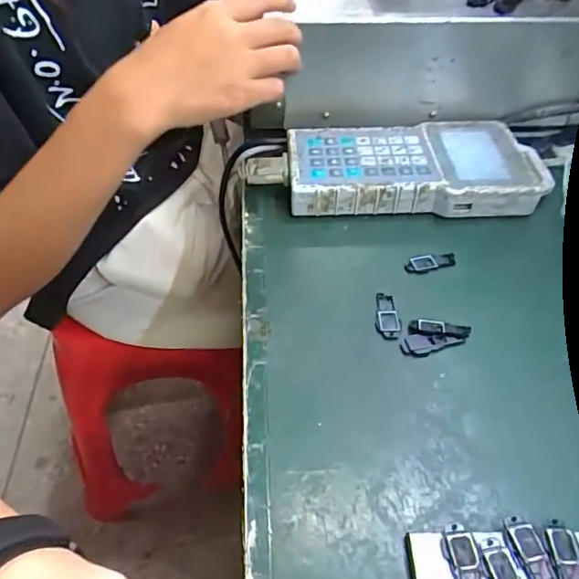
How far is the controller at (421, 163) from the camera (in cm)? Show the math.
Opposite edges: (289, 168), (548, 170)
True size ~ 22.9 cm
Apparent size = sqrt((548 - 289)**2 + (170 - 168)**2) = 259 px
Focal length ~ 540 px
Distance from the camera = focal length * true size / apparent size = 540 * 22.9 / 259 = 47.7 cm
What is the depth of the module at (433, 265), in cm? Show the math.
Opposite edges: (403, 267), (455, 260)
True size ~ 4.0 cm
Apparent size = sqrt((455 - 403)**2 + (267 - 260)**2) = 52 px
Distance from the camera = focal length * true size / apparent size = 540 * 4.0 / 52 = 41.5 cm
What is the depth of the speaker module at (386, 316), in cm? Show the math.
Opposite edges: (388, 295), (388, 340)
True size ~ 3.1 cm
Apparent size = 340 - 295 = 45 px
Distance from the camera = focal length * true size / apparent size = 540 * 3.1 / 45 = 37.2 cm
